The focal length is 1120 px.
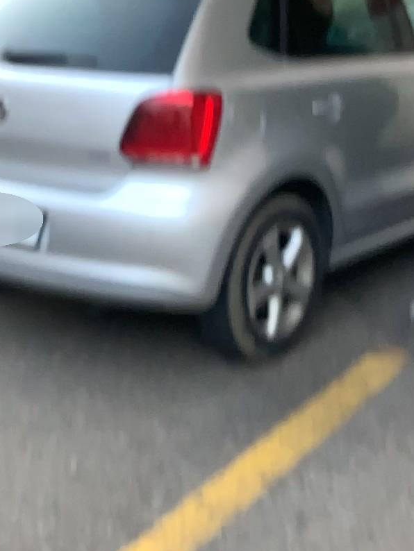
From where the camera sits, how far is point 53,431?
3409 millimetres

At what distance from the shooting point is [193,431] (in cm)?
341

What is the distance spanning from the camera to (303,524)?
114 inches

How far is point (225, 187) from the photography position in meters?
3.58

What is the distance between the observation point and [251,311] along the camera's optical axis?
12.4 ft

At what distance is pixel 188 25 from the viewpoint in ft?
11.9

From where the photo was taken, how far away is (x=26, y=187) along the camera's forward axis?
3.70 metres

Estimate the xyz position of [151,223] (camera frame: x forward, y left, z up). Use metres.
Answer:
(3.50, 0.17, 0.16)

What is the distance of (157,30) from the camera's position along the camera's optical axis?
3.65 meters

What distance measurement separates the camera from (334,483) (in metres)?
3.12
